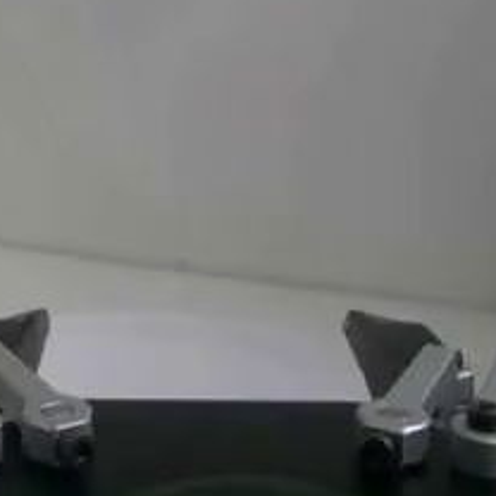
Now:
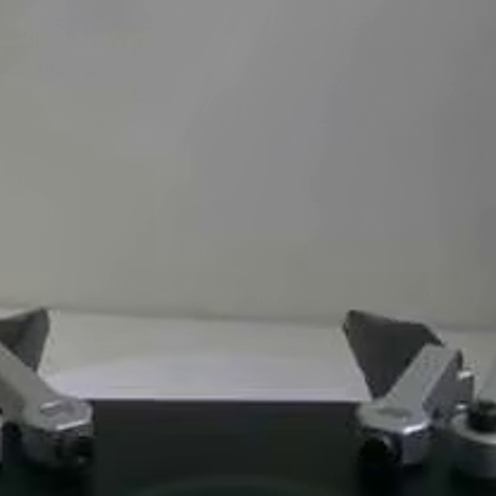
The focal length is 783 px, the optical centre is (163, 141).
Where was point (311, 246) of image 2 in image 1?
[301, 207]
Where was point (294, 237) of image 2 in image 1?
[284, 196]
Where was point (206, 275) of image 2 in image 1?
[190, 227]
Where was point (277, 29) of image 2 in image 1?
out of view
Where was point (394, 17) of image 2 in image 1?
out of view
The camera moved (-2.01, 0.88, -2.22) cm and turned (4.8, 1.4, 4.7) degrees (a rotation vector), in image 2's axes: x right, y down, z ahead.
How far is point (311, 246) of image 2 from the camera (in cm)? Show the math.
Match in image 1: (301, 207)
Lens distortion: small
Without the rotation = (301, 207) rotated by (-4.8, -1.4, -4.7) degrees = (290, 262)
Shift in x = 290 - 311 = -21 px
Pixels from centre = 290 - 163 = 127 px
Depth = (focal length * move right - pixels from centre * move ahead) / shift = (783 * (-2.01) - 127 * (-2.22)) / (-21) = (-1573.83 - (-281.94)) / (-21) = -1291.89 / (-21) = 61.5 cm
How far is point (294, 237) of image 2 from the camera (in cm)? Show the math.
Match in image 1: (284, 196)
Lens distortion: small
Without the rotation = (284, 196) rotated by (-4.8, -1.4, -4.7) degrees = (272, 253)
Shift in x = 272 - 294 = -22 px
Pixels from centre = 272 - 163 = 109 px
Depth = (focal length * move right - pixels from centre * move ahead) / shift = (783 * (-2.01) - 109 * (-2.22)) / (-22) = (-1573.83 - (-241.98)) / (-22) = -1331.85 / (-22) = 60.5 cm
